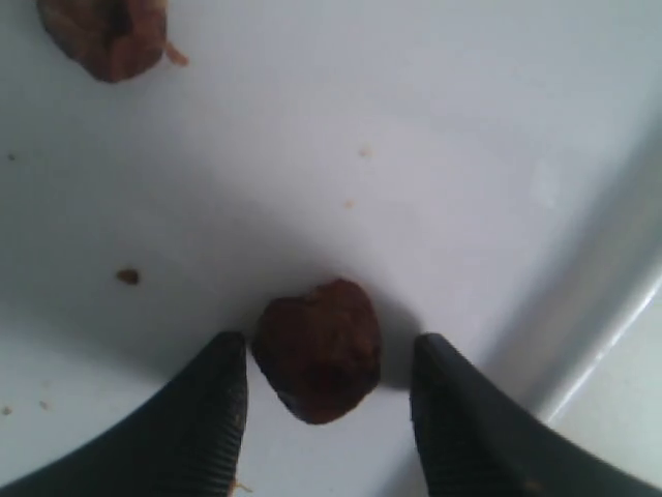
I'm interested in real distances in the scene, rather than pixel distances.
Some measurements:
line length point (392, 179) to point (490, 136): 2 centimeters.
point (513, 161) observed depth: 11 centimeters.
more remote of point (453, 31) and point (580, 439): Point (580, 439).
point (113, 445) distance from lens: 7 centimeters.
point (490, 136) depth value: 11 centimeters.
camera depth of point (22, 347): 12 centimeters.
